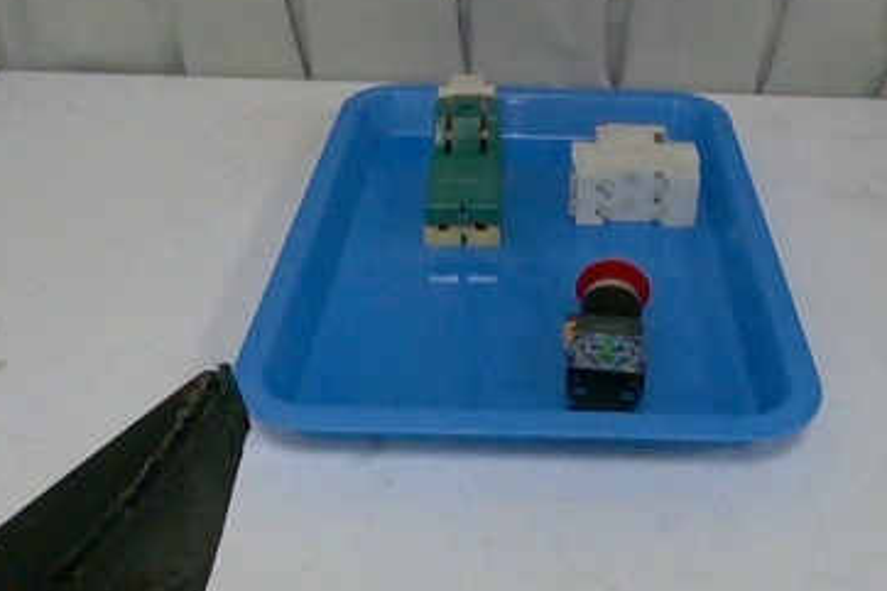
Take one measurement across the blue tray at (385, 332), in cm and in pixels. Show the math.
Actual size: about 25.9 cm
Edges: (280, 258), (780, 271)
Size in the image = sqrt((780 - 280)^2 + (271 - 258)^2) = 500 px
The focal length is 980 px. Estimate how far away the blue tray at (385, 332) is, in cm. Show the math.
Depth = focal length * actual size / size in the image = 980 * 25.9 / 500 = 50.8 cm
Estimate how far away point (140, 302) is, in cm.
52.6
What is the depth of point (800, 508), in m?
0.42
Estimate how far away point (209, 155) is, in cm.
65.7
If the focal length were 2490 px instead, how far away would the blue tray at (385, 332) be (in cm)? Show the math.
Depth = focal length * actual size / size in the image = 2490 * 25.9 / 500 = 129.0 cm
